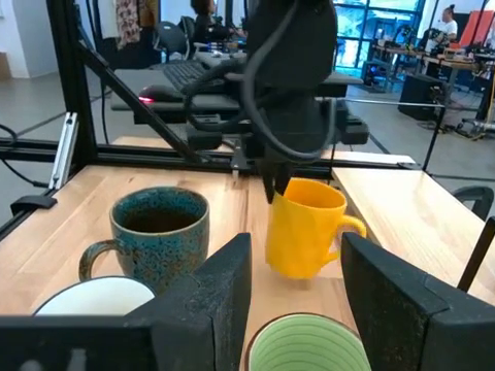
Q: Along the tool's pointing axis, how far past the tip is the green mug seen at (304, 341)? Report lengths in millimeters.
A: 100
Q: Compared with the jaws, is the green mug seen at (304, 341) on the left or the right?
A: right
Q: Would you say the end effector should go up or down, in its camera view, to point directly at the green mug seen at (304, 341)?
A: down
